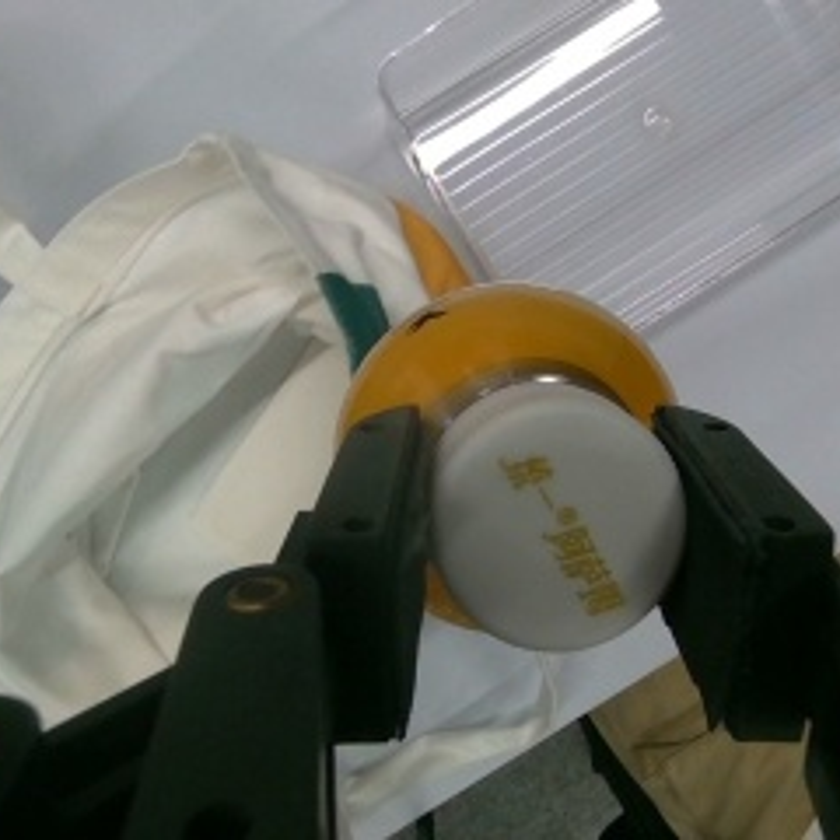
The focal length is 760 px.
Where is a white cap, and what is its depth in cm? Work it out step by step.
Pixel: (554, 474)
Opposite edges: (560, 383), (560, 649)
Size in pixels = 649 - 383 = 266 px
Actual size ≈ 3.2 cm
Distance = focal length * actual size / size in pixels = 760 * 3.2 / 266 = 9.1 cm
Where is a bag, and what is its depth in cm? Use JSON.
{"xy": [124, 456], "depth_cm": 32.2}
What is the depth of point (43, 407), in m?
0.338
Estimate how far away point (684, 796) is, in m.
0.529
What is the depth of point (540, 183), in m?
0.402
